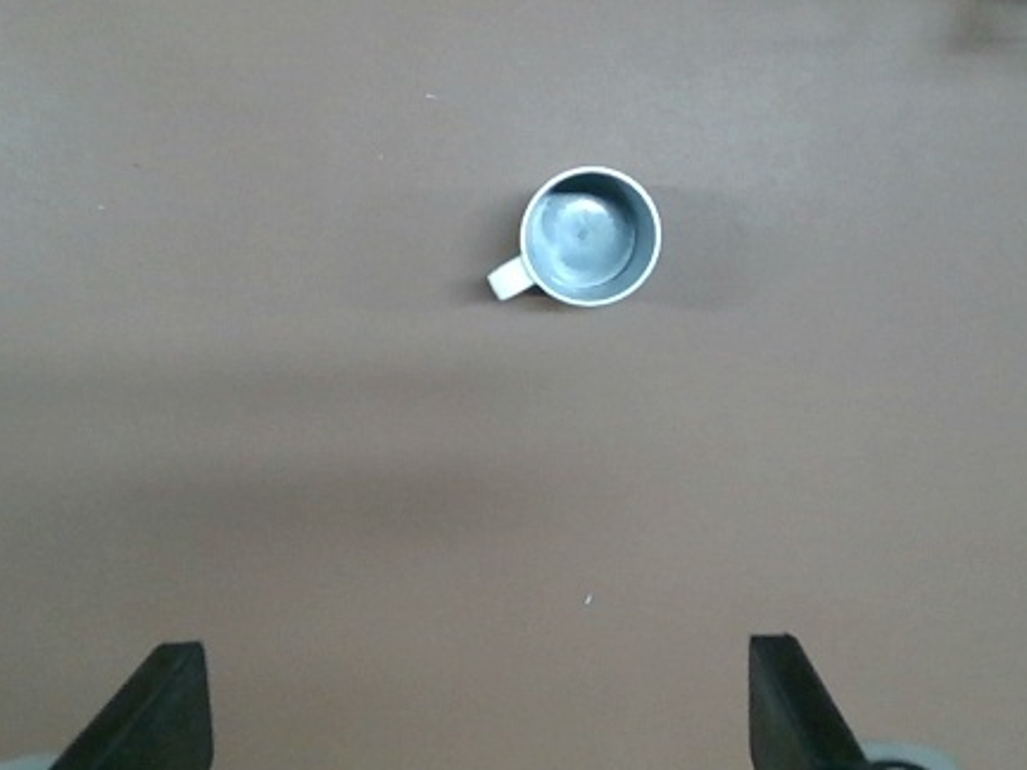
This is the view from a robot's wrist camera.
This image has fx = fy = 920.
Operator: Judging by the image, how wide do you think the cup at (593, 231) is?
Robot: Looks like 8.7 centimeters.
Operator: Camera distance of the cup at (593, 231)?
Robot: Somewhere near 61.2 centimeters.
